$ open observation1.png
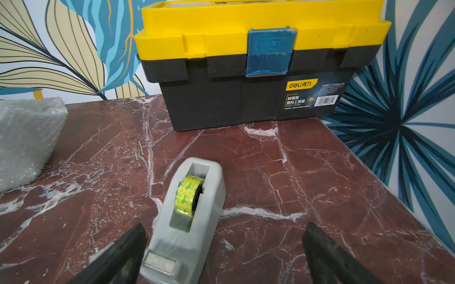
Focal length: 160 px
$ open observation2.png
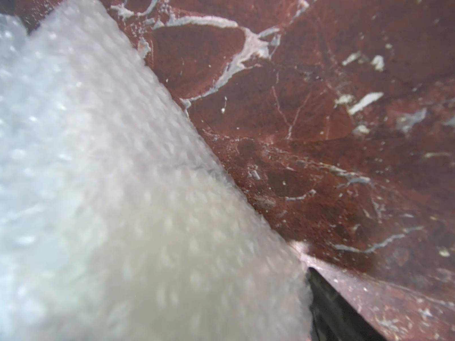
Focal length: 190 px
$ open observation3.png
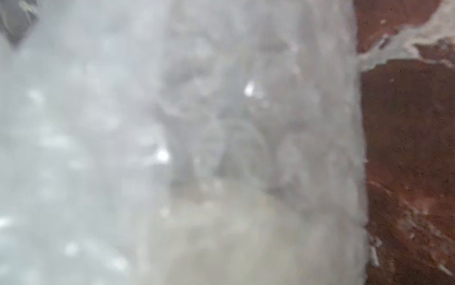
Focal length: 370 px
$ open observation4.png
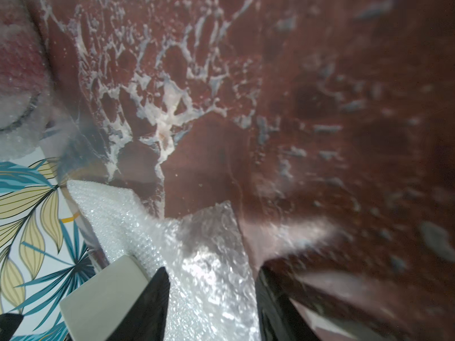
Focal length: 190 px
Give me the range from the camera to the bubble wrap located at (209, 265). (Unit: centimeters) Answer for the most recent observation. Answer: Approx. 12.5 centimeters.
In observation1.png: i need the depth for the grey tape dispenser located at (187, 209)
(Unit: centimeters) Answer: Approx. 15.3 centimeters.
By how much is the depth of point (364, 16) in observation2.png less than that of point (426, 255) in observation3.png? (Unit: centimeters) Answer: 2.3 centimeters.
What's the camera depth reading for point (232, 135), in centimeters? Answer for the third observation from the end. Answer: Approx. 11.0 centimeters.
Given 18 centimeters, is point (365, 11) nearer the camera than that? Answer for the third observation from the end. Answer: Yep.
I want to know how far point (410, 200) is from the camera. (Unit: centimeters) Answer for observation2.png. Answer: Approx. 8.5 centimeters.
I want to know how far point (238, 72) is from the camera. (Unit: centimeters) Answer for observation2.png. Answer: Approx. 10.1 centimeters.
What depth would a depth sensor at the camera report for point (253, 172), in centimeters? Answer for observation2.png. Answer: Approx. 11.1 centimeters.
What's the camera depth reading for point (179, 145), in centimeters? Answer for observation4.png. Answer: Approx. 10.3 centimeters.
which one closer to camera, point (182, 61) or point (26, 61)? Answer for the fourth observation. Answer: Point (182, 61).
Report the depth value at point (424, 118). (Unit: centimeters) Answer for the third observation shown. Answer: Approx. 9.4 centimeters.
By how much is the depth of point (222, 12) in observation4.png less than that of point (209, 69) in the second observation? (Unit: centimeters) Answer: 4.4 centimeters.
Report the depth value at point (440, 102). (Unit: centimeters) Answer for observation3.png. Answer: Approx. 9.2 centimeters.
